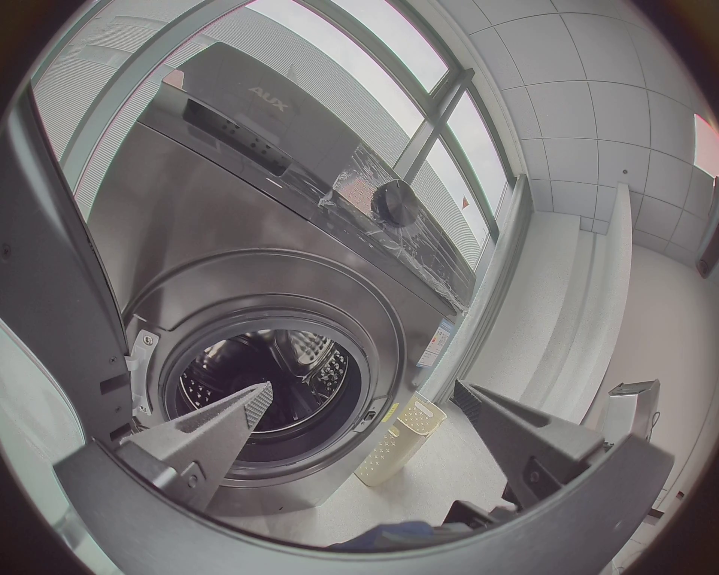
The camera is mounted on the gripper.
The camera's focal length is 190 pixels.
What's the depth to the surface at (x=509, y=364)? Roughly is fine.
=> The surface at (x=509, y=364) sits about 180 centimetres away.
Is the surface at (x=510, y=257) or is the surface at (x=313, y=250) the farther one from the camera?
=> Probably the surface at (x=510, y=257).
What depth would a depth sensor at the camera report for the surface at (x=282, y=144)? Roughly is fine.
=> Close to 15 centimetres.
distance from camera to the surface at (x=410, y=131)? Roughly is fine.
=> It's about 107 centimetres away.
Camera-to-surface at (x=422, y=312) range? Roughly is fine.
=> Close to 32 centimetres.
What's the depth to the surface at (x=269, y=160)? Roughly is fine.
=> Maybe 15 centimetres.
